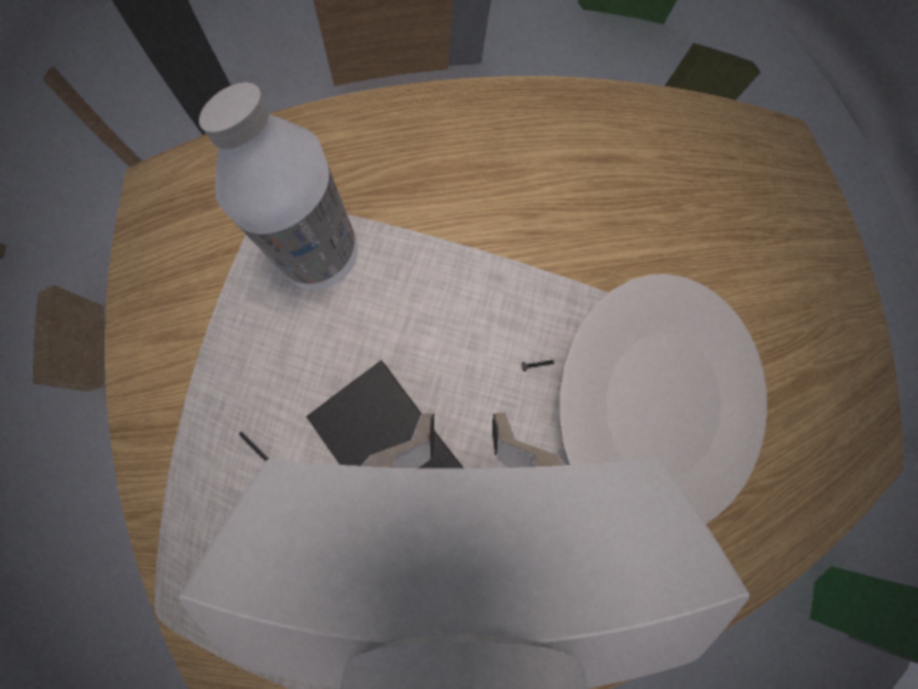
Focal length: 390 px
(1) From the jaws, how far left or right is the box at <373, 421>?
Solution: 5.8 cm left
(2) Determine the left-right offset of the driver bit from the fingertips.
Solution: 15.5 cm left
(3) How far vertically does the bottle sit from the gripper's forward line, in the gripper's own frame?
Solution: 10.0 cm up
(4) to point at the point at <181, 559> how must the gripper move in left right and up down
Solution: 23.6 cm left, 16.4 cm down
